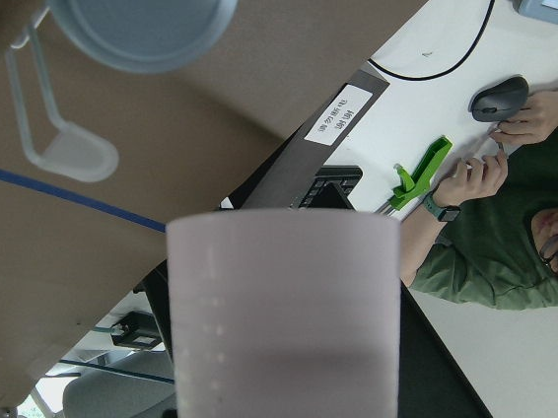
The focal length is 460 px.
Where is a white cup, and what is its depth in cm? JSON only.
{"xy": [285, 295], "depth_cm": 10.9}
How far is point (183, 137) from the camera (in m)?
0.397
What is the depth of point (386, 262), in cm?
12.0
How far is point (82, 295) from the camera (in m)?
0.501
